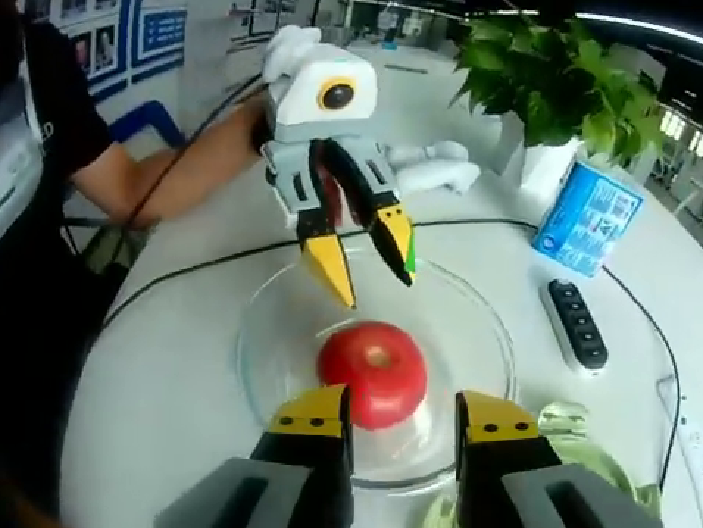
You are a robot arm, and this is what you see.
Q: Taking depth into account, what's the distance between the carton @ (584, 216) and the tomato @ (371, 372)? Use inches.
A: Close to 12.1 inches.
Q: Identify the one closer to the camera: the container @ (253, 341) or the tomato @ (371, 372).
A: The tomato sits closer.
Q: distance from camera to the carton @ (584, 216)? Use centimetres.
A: The depth is 28.7 centimetres.
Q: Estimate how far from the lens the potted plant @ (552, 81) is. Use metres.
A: Depth: 0.311 metres.
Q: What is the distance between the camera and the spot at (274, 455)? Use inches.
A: Estimated at 2.9 inches.
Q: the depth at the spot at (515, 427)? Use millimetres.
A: Looks like 75 millimetres.
